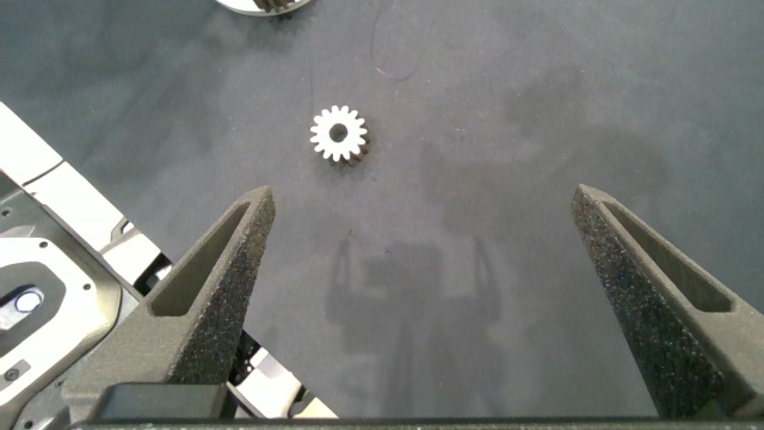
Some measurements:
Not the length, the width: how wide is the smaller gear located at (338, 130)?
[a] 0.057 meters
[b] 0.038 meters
[b]
